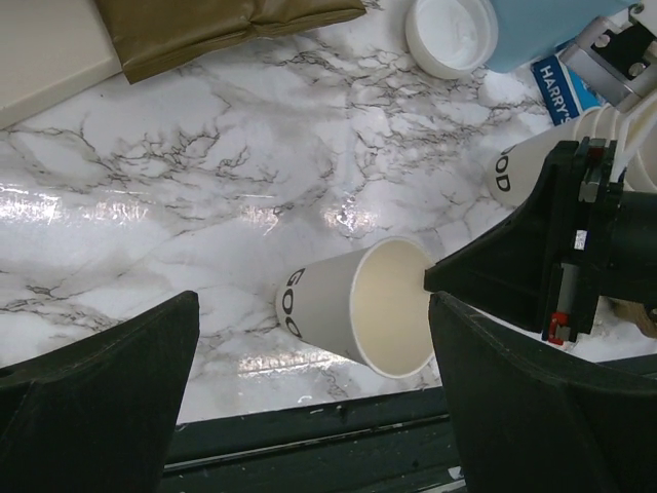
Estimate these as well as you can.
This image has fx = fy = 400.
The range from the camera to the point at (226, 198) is 12.7 inches.
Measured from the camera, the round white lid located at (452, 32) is 15.9 inches away.
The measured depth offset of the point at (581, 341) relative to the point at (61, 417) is 17.1 inches.
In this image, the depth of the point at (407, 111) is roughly 15.9 inches.
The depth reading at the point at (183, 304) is 5.2 inches.
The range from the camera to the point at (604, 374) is 3.0 inches.
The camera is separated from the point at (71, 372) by 3.0 inches.
